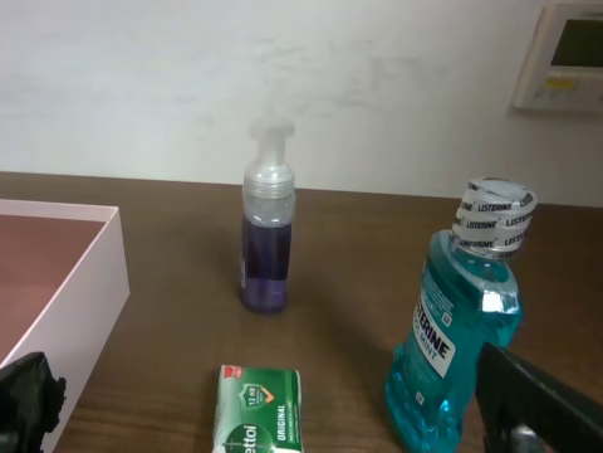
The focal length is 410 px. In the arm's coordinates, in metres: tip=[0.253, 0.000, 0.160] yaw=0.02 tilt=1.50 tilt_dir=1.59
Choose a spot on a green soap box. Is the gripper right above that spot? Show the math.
Green soap box: pixel (258, 409)
Where the gripper would land: below the picture
Offset right in the picture ≈ 0.012 m
Offset up in the picture ≈ 0.098 m
Picture right, in the arm's axes = (cos(yaw), sin(yaw)) = (cos(0.02), sin(0.02)) = (1.000, 0.020)
Picture up, in the arm's axes = (-sin(yaw), cos(yaw)) = (-0.020, 1.000)
Move = offset right · picture right + offset up · picture up = 0.012 · (1.000, 0.020) + 0.098 · (-0.020, 1.000) = (0.010, 0.098) m
Target = tip + move = (0.253, 0.000) + (0.010, 0.098) = (0.263, 0.098) m
Length of the move = √(0.010² + 0.098²) = 0.099 m
Lined up (within 0.02 m)? 0.099 ≥ 0.02, so no
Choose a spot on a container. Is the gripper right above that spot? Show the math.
Container: pixel (88, 290)
Where the gripper would land: below the picture
Offset right in the picture ≈ -0.110 m
Offset up in the picture ≈ 0.165 m
Picture right, in the arm's axes = (cos(yaw), sin(yaw)) = (cos(0.02), sin(0.02)) = (1.000, 0.020)
Picture up, in the arm's axes = (-sin(yaw), cos(yaw)) = (-0.020, 1.000)
Move = offset right · picture right + offset up · picture up = -0.110 · (1.000, 0.020) + 0.165 · (-0.020, 1.000) = (-0.113, 0.163) m
Target = tip + move = (0.253, 0.000) + (-0.113, 0.163) = (0.140, 0.163) m
Length of the move = √((-0.113)² + 0.163²) = 0.198 m
Lined up (within 0.02 m)? 0.198 ≥ 0.02, so no
